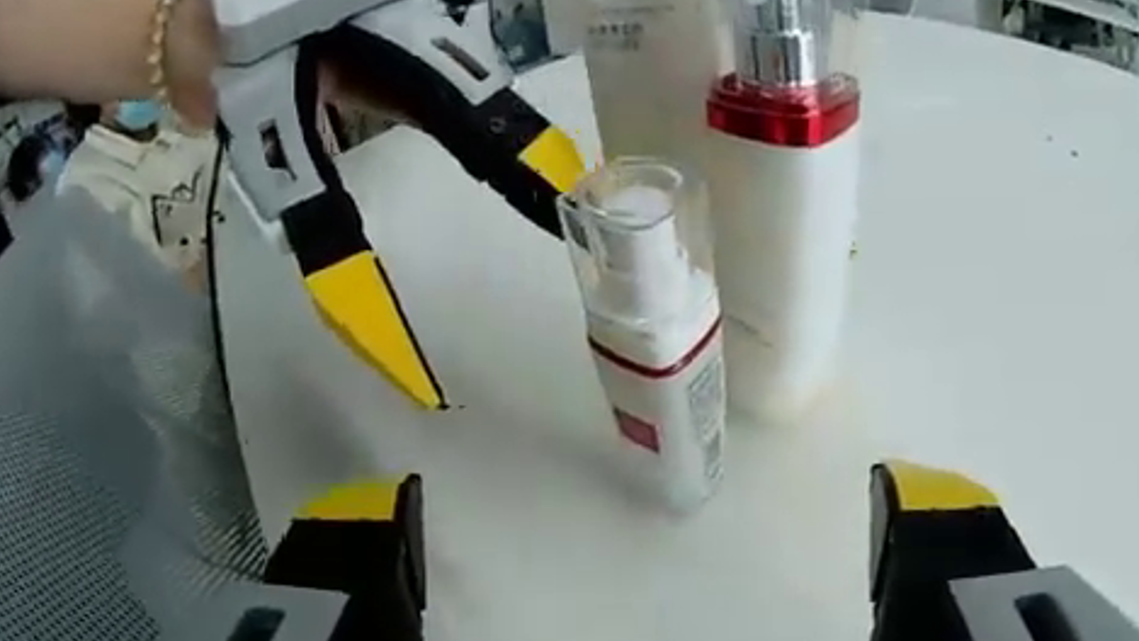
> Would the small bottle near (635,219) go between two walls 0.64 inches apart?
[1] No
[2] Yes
1
